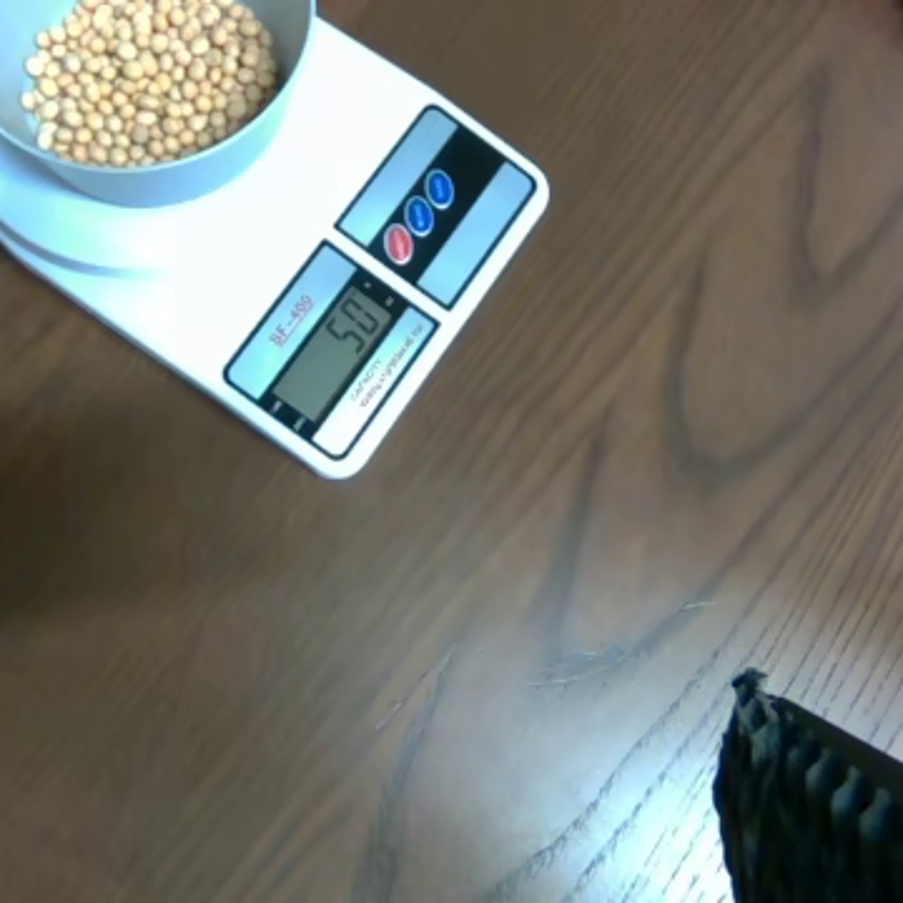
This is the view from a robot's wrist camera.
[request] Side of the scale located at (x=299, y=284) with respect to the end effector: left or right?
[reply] left
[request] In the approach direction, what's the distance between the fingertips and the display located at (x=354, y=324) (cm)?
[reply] 23
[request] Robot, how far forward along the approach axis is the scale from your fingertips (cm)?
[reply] 23
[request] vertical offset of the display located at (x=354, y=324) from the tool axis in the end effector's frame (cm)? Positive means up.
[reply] -2
